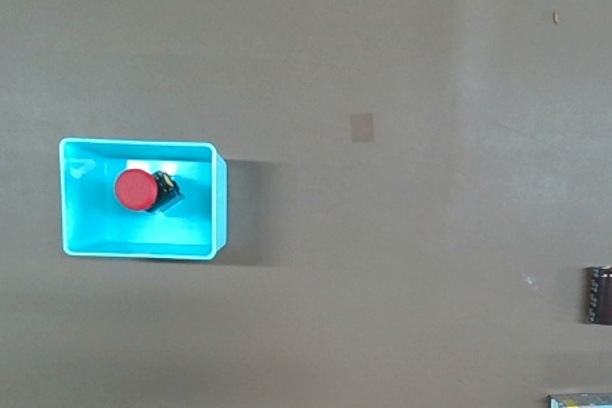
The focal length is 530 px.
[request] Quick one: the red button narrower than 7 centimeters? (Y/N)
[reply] Y
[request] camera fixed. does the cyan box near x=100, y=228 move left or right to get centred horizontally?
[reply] right
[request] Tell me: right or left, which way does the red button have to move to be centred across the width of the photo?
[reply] right
